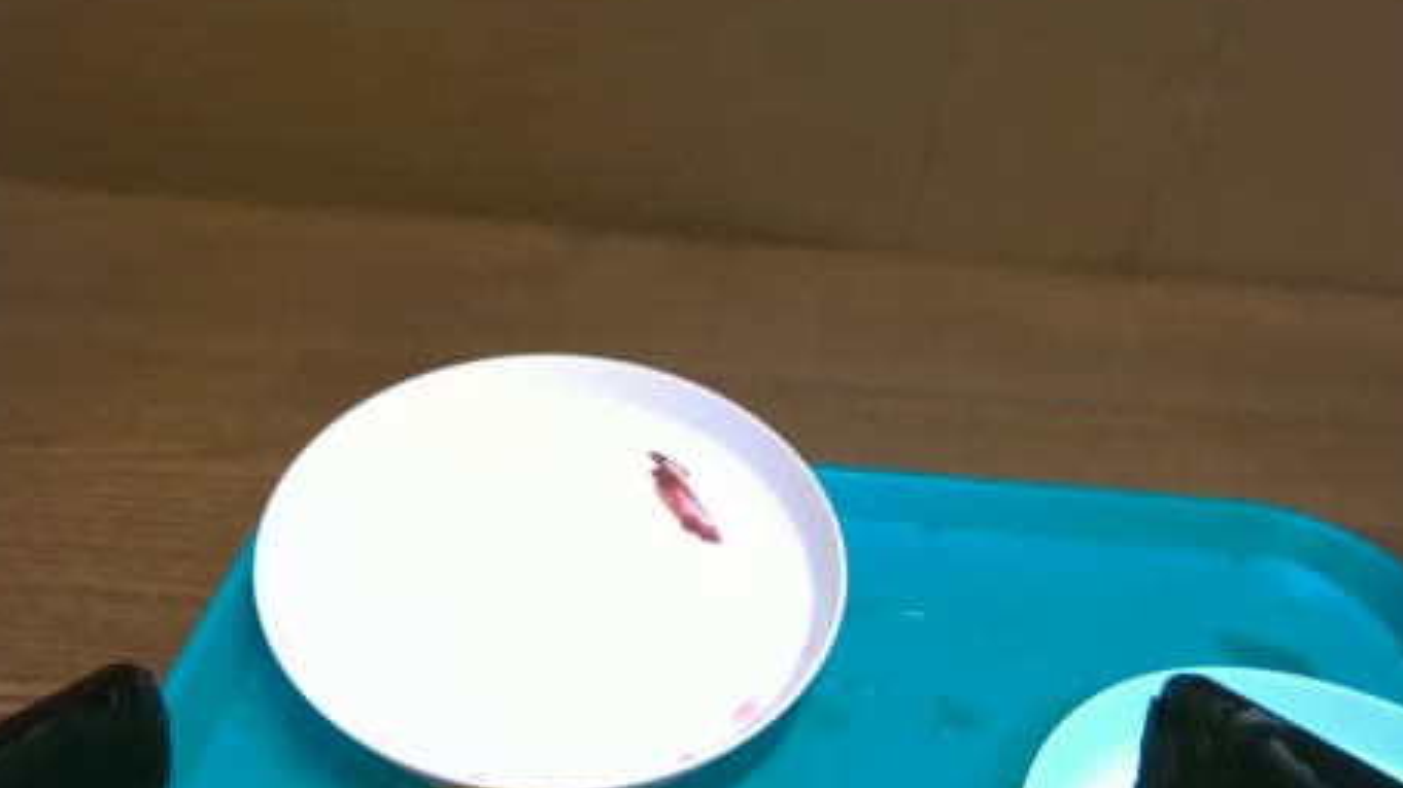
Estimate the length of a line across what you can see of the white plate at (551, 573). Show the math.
Physical size ~ 17.8 cm
Edges: (254, 577), (845, 577)
Size in the image = 845 - 254 = 591 px
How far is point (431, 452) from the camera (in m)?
0.368
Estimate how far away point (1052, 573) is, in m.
0.363
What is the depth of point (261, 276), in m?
0.528
